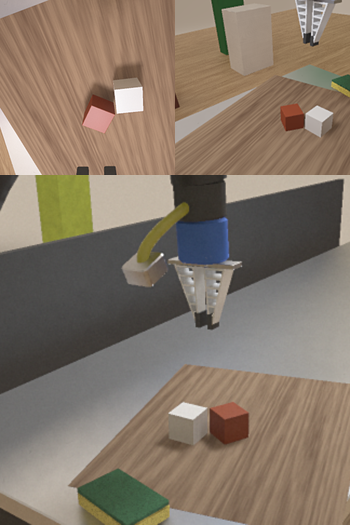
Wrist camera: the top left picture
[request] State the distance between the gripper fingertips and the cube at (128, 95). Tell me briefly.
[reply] About 0.152 metres straight-line.
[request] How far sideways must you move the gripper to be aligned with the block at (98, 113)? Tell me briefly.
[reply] 0.005 metres right.
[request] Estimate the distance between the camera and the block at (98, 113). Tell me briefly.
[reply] The block at (98, 113) sits about 0.272 metres away.
